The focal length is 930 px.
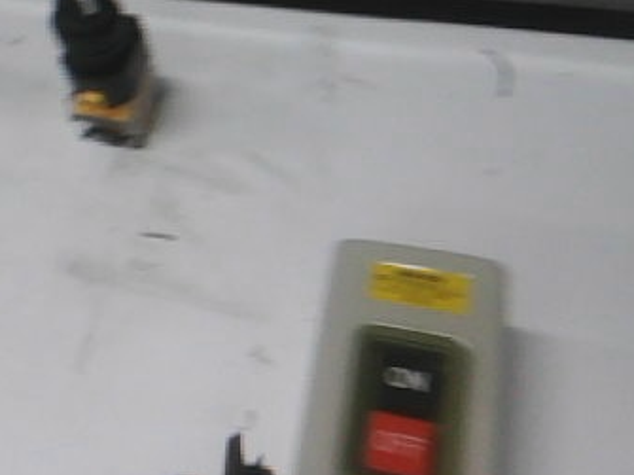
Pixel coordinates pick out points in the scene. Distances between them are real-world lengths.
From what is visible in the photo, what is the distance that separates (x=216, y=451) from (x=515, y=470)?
0.329 feet

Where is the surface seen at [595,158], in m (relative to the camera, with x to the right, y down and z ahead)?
(0.109, -0.031, 0.389)

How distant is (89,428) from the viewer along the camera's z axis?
0.32m

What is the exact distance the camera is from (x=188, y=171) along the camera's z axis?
387 mm

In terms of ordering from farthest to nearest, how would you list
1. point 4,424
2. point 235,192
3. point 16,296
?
1. point 235,192
2. point 16,296
3. point 4,424

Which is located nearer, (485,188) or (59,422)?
(59,422)

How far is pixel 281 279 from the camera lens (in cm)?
35.8

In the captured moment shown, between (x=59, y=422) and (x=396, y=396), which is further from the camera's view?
(x=59, y=422)

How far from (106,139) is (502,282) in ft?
0.60

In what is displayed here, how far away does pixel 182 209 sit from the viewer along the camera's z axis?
377 millimetres

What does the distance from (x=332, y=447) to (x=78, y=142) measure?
197mm

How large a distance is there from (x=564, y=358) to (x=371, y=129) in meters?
0.12

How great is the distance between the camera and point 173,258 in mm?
363

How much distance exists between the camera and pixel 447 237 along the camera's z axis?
1.210 feet

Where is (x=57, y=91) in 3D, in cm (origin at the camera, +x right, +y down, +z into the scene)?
(-11.6, -6.6, 41.3)

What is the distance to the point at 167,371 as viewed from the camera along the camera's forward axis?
0.34 metres

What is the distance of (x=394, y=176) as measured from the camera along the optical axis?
0.39m

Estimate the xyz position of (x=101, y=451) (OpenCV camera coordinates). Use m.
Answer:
(-0.076, 0.075, 0.319)

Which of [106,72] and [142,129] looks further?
[142,129]

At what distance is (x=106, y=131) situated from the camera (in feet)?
1.28

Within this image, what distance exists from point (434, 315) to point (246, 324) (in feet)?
0.28

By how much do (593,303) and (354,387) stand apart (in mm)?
119

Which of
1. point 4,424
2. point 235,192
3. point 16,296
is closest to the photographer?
point 4,424
